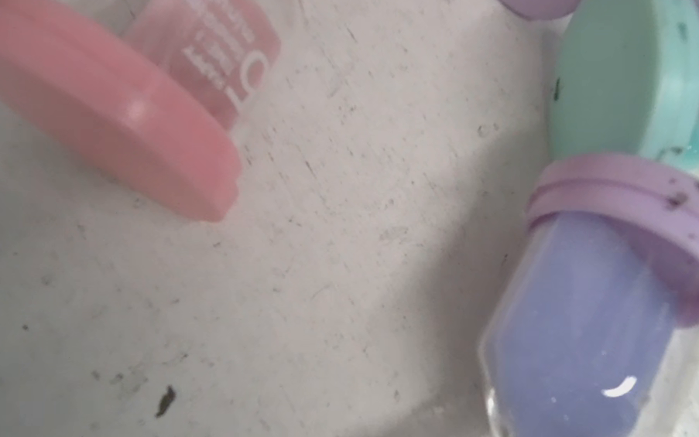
Does the surface at 407,320 fall at a range of less than 0.2 metres from the camera?
A: No
B: Yes
-> B
Along the viewing direction, how far away is the surface at 39,394?
A: 0.101 metres
B: 0.066 metres
C: 0.155 metres
D: 0.238 metres
-> A
Give the depth of the surface at 122,130 relative to the camera.
A: 0.135 metres
B: 0.234 metres
C: 0.404 metres
D: 0.078 metres
-> D
